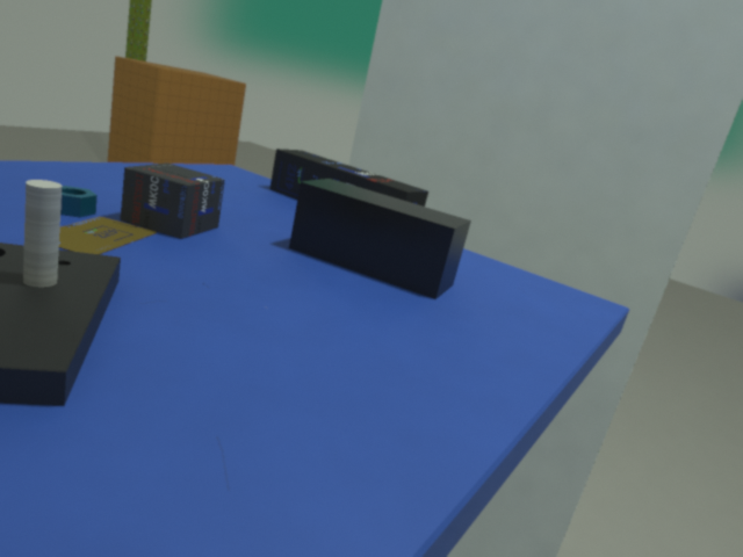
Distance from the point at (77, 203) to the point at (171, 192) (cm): 7.8
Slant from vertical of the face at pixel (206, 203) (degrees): 0
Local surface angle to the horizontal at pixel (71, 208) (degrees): 90
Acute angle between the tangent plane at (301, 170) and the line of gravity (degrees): 0
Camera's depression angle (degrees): 18
